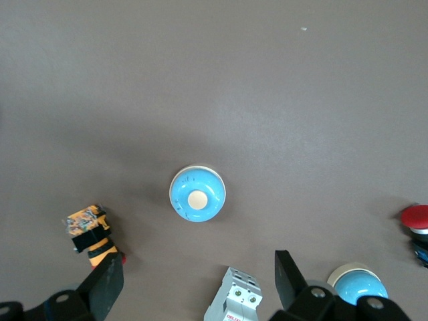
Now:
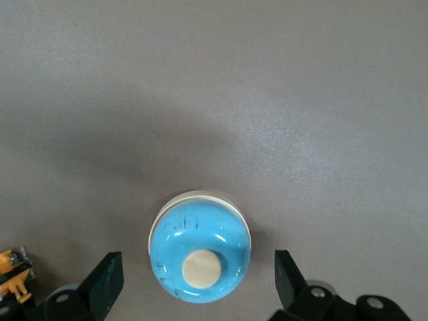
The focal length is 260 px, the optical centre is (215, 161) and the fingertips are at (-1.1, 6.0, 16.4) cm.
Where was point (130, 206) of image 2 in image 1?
[157, 176]
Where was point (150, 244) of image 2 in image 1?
[170, 192]
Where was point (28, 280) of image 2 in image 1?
[105, 219]
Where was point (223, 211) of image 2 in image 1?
[208, 173]
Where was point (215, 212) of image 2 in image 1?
[203, 173]
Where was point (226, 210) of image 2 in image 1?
[209, 172]
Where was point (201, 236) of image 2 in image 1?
[196, 184]
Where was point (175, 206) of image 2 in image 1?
[182, 173]
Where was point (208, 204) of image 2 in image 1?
[200, 170]
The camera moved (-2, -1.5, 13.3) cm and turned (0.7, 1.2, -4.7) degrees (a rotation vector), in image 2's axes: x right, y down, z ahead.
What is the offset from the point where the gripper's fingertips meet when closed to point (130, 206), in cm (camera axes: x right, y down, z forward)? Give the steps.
In image 1: (157, 176)
Lens distortion: small
Corrected for the turn = (157, 176) rotated by (-0.7, -1.2, 4.7) degrees = (150, 174)
Shift in y = 174 − 206 = -32 px
Pixels from centre = 174 − 161 = 13 px
Depth = (focal length × move down − pixels from centre × move ahead) / shift = (260 × (-1.5) − 13 × 13.3) / (-32) = (-390 − 172.9) / (-32) = -562.9 / (-32) = 17.6 cm
Right of the camera = (x − centre x) × depth / focal length = (130 − 215) × 17.6 / 260 = -5.8 cm
Down from the camera = (y − centre y) × depth / focal length = (206 − 161) × 17.6 / 260 = 3.0 cm
Offset = (right, down, depth) − fingertips = (-5.8, 3.0, 17.6) − (-1.1, 6.0, 16.4) = (-4.7, -3.0, 1.2) cm
Would the fingertips close on that exact spot? no
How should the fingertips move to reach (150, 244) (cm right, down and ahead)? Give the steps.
In image 1: (170, 192)
Lens distortion: small
Corrected for the turn = (170, 192) rotated by (-0.7, -1.2, 4.7) degrees = (162, 191)
Shift in y = 191 − 244 = -53 px
Pixels from centre = 191 − 161 = 30 px
Depth = (focal length × move down − pixels from centre × move ahead) / shift = (260 × (-1.5) − 30 × 13.3) / (-53) = (-390 − 399) / (-53) = -789 / (-53) = 14.9 cm
Right of the camera = (x − centre x) × depth / focal length = (150 − 215) × 14.9 / 260 = -3.7 cm
Down from the camera = (y − centre y) × depth / focal length = (244 − 161) × 14.9 / 260 = 4.8 cm
Offset = (right, down, depth) − fingertips = (-3.7, 4.8, 14.9) − (-1.1, 6.0, 16.4) = (-2.6, -1.2, -1.5) cm
Would the fingertips close on that exact spot? maybe
